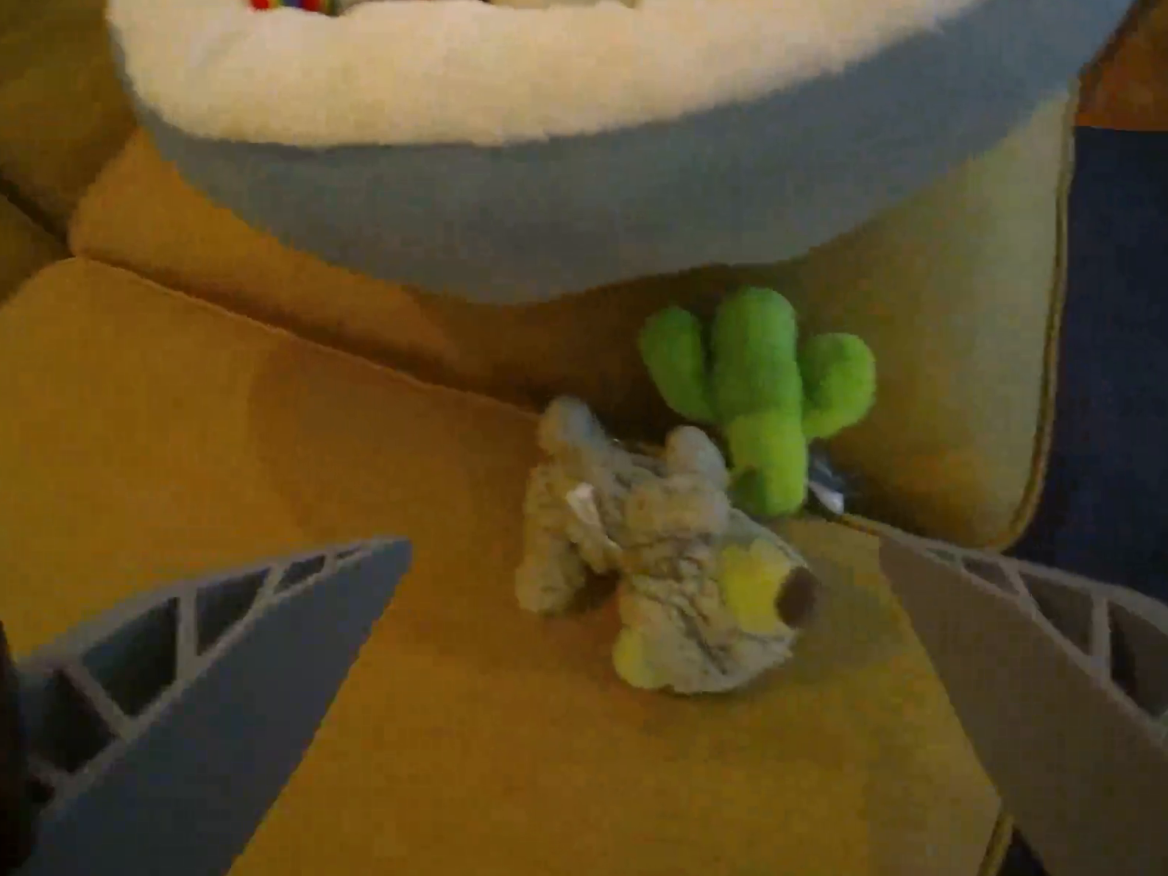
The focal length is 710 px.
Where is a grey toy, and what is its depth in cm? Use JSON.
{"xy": [659, 578], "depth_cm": 22.3}
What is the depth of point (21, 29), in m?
0.503
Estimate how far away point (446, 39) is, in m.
0.203
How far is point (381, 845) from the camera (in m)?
0.216
